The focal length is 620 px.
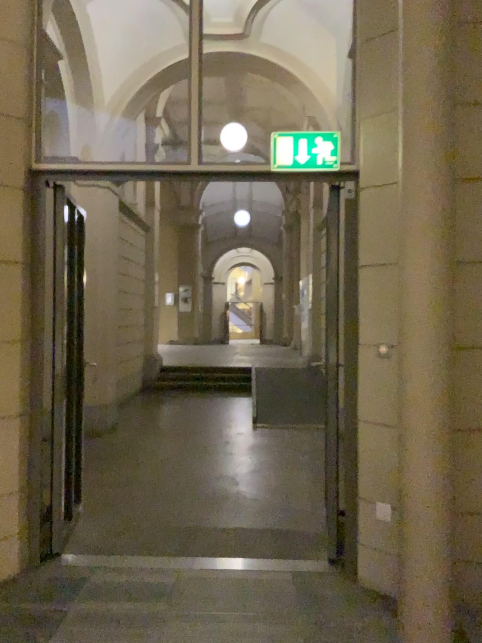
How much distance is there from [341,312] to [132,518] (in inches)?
74.4

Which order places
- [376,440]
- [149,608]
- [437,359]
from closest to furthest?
[437,359] < [149,608] < [376,440]

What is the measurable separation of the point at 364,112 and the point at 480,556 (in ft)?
7.61

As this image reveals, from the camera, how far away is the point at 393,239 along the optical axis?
117 inches

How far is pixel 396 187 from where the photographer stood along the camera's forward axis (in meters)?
2.78

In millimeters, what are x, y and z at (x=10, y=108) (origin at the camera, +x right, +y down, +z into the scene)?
(-1186, -1092, 3147)

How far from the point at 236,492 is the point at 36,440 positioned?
1728 mm

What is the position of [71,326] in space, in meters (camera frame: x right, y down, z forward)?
(-1.07, 0.03, 3.89)

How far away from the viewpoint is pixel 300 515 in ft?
13.6

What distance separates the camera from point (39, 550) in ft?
11.1

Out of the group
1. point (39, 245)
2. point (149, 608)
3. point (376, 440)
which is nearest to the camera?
point (149, 608)

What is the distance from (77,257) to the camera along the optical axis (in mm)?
3910

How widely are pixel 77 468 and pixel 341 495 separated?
1.69 meters

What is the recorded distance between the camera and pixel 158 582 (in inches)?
122

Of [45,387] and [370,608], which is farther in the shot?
[45,387]

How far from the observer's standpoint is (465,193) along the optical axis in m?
2.98

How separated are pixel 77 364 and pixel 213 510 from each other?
4.37ft

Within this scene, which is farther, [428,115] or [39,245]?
[39,245]

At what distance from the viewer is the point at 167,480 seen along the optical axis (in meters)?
4.86

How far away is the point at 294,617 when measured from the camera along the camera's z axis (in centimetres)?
281

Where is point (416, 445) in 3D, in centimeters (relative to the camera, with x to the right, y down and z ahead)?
(68, 48, 242)

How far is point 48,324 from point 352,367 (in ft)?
5.74
